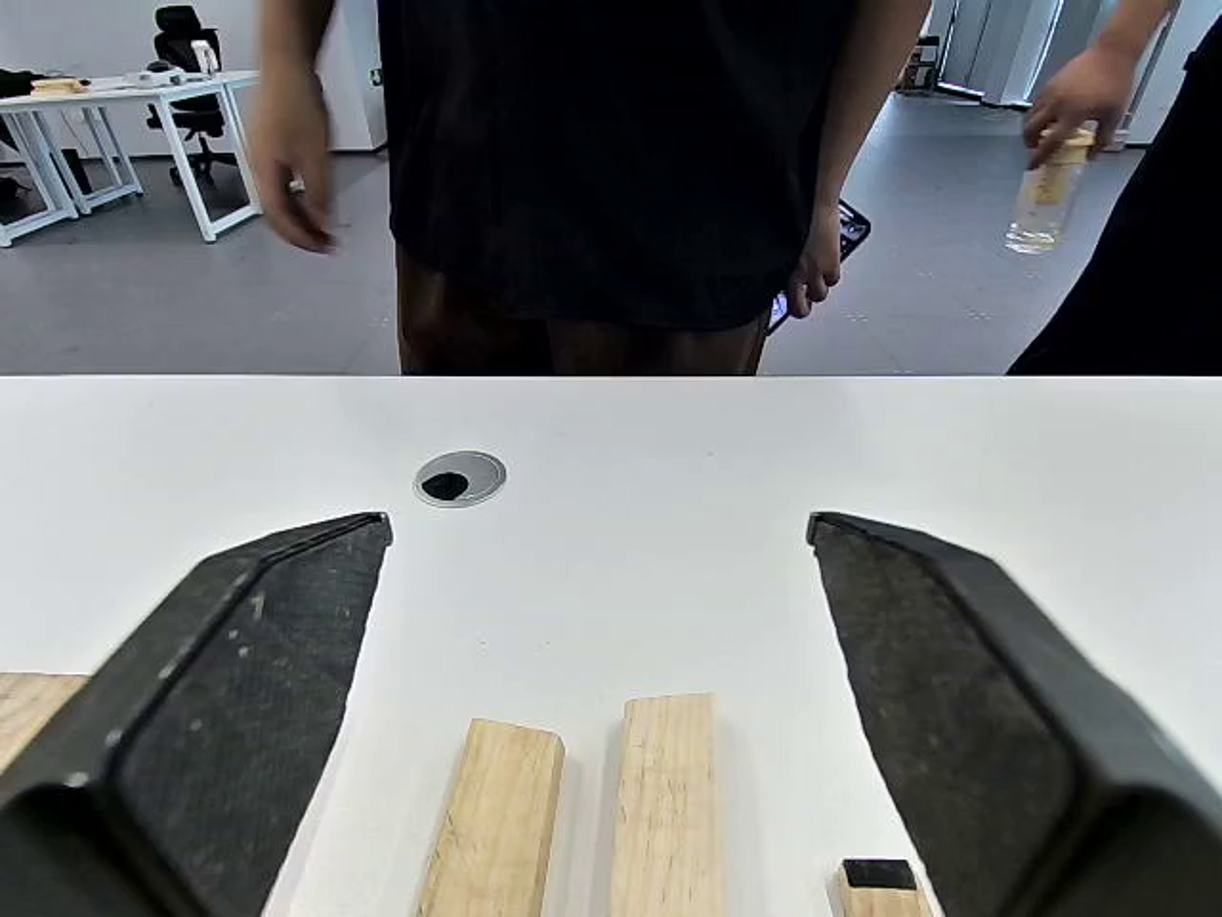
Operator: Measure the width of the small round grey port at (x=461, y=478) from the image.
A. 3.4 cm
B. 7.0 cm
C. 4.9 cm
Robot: A. 3.4 cm
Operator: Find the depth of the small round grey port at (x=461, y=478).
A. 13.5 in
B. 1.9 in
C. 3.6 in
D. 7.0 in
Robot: A. 13.5 in
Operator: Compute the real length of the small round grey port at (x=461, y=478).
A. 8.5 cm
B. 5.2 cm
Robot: B. 5.2 cm
